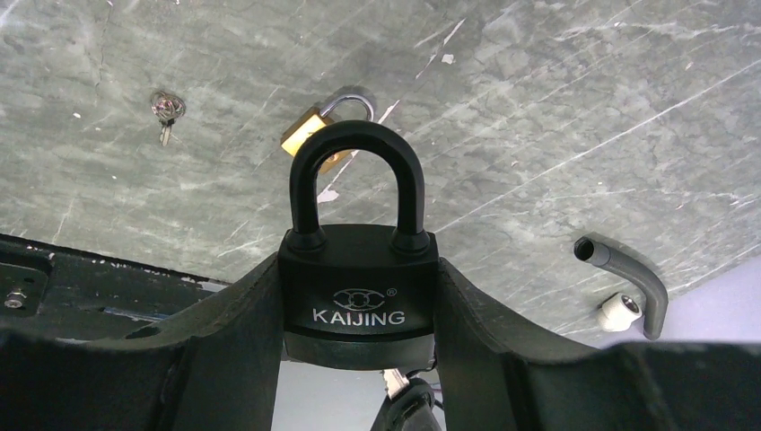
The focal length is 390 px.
What's the black padlock's width?
A. 2.5 cm
B. 0.5 cm
C. 5.3 cm
D. 1.2 cm
C.
What's the white fitting's width?
A. 10.3 cm
B. 5.6 cm
B.
Can you estimate how long the black padlock is?
A. 2.4 cm
B. 4.5 cm
C. 8.4 cm
C.
